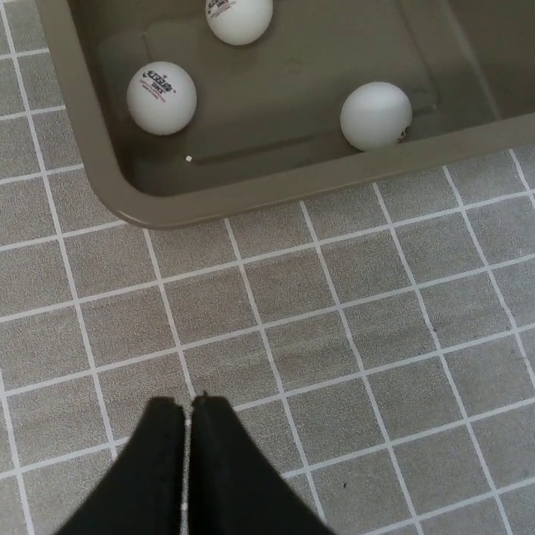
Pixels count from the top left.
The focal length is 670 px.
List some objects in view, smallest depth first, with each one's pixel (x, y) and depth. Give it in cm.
white ping pong ball: [162, 97], 37.5 cm
white ping pong ball: [377, 115], 38.6 cm

